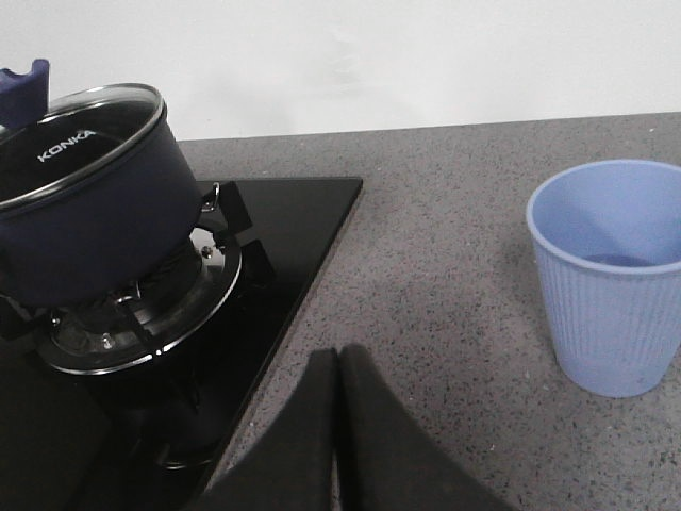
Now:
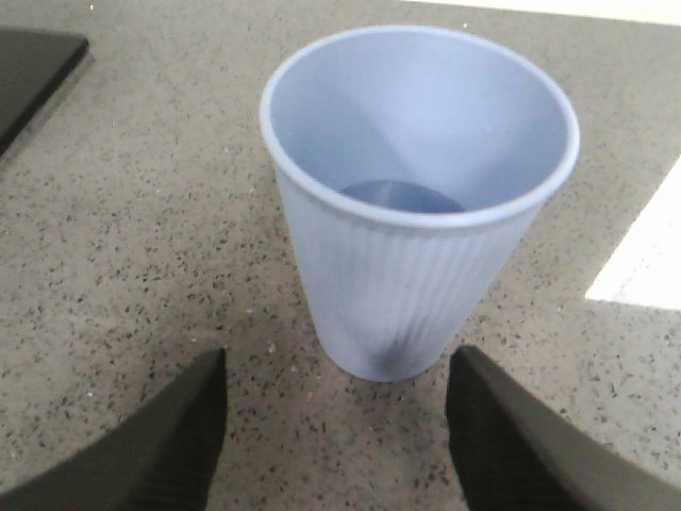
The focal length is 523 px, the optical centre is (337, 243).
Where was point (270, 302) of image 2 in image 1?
[520, 344]
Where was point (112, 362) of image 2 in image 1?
[420, 380]
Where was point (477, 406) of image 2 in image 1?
on the gripper
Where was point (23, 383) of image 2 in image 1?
hidden
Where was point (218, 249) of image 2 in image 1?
[476, 310]
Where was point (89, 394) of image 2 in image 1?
[411, 398]
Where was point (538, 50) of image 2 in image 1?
out of view
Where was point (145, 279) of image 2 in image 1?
[430, 330]
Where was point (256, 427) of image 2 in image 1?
[525, 422]
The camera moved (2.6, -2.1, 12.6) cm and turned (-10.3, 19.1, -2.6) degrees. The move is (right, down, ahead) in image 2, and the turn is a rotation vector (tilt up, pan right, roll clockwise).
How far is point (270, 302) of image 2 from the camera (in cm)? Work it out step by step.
Match in image 1: (520, 344)
Lens distortion: small
Without the rotation = (520, 344) rotated by (10.3, -19.1, 2.6) degrees = (334, 249)
Disparity in x = 334 - 270 = 64 px
Pixels from centre = 334 - 337 = -3 px
Depth = (focal length * move right - pixels from centre * move ahead) / disparity = (523 * 2.6 - (-3) * 12.6) / 64 = (1359.8 - (-37.8)) / 64 = 1397.6 / 64 = 21.8 cm
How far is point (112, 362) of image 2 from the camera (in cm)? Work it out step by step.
Match in image 1: (420, 380)
Lens distortion: small
Without the rotation = (420, 380) rotated by (10.3, -19.1, 2.6) degrees = (240, 282)
Disparity in x = 240 - 112 = 128 px
Pixels from centre = 240 - 337 = -97 px
Depth = (focal length * move right - pixels from centre * move ahead) / disparity = (523 * 2.6 - (-97) * 12.6) / 128 = (1359.8 - (-1222.2)) / 128 = 2582 / 128 = 20.2 cm
